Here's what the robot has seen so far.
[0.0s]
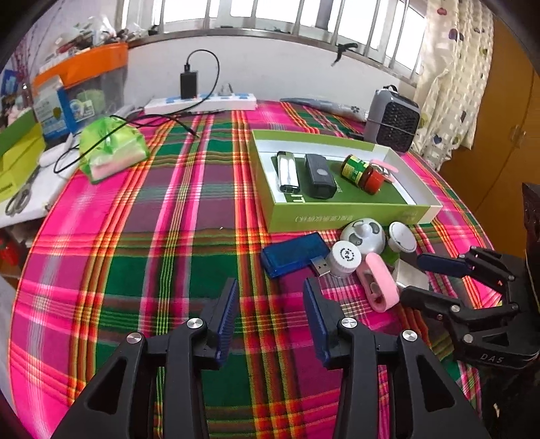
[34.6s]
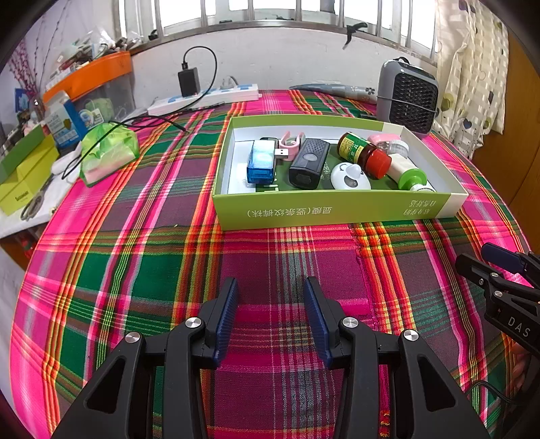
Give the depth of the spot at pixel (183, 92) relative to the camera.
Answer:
14.1 in
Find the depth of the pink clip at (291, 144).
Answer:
8.1 in
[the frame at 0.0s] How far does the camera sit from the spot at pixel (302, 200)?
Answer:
8.5 in
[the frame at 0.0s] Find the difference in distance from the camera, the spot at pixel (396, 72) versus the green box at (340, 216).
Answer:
14.0 in
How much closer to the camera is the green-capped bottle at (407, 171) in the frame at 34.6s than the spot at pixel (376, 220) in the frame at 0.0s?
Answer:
1.6 in
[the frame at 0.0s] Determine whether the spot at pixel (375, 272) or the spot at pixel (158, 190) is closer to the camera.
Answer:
the spot at pixel (375, 272)
